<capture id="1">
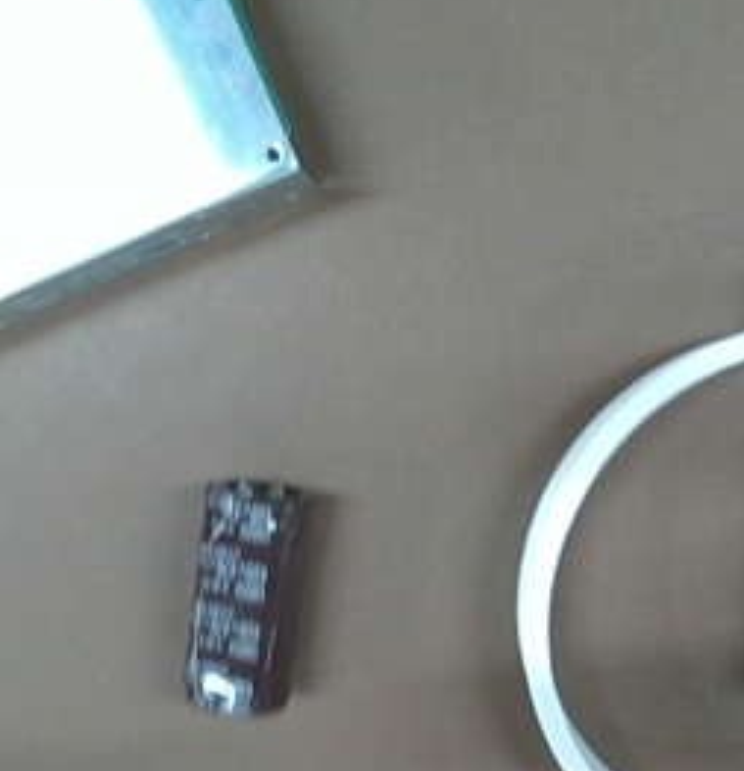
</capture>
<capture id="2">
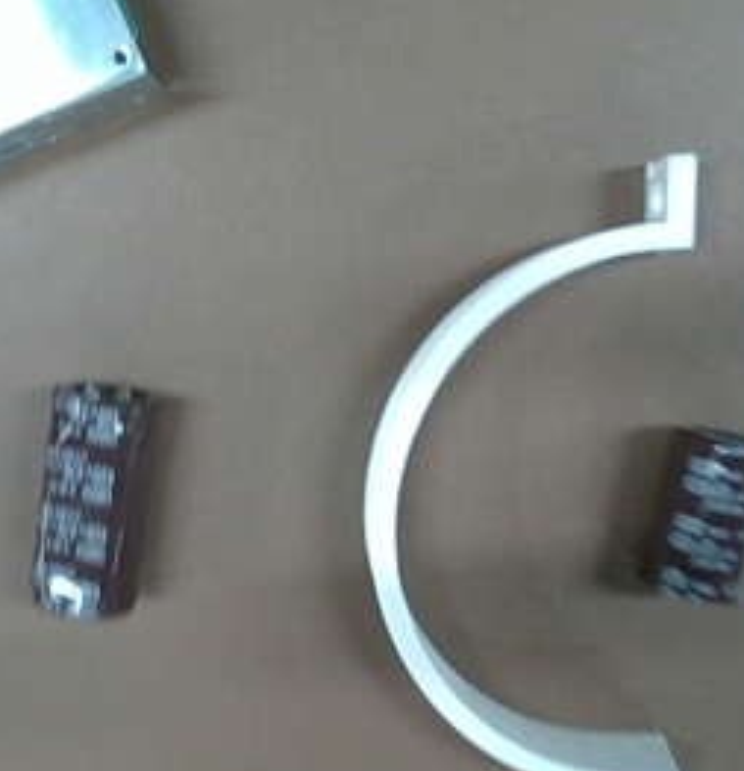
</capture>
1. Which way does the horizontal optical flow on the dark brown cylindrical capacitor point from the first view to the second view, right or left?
Left
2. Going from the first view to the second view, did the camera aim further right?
Yes
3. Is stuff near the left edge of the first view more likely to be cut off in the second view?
Yes
